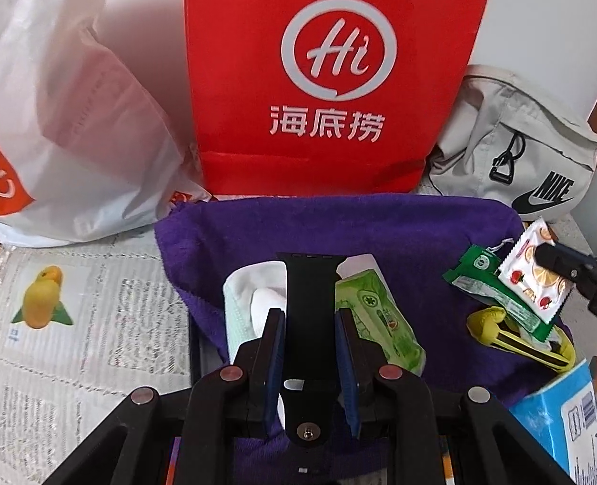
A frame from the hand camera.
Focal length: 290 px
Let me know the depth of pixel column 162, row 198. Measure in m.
About 0.244 metres from the camera.
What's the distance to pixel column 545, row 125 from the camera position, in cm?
Approximately 22.8 centimetres.
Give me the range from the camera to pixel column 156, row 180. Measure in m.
Looks like 0.235 metres.
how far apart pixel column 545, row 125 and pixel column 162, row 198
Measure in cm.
42.1 centimetres or so.
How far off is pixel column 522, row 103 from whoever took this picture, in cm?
It's 21.8 centimetres away.
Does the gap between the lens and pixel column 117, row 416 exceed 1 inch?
yes
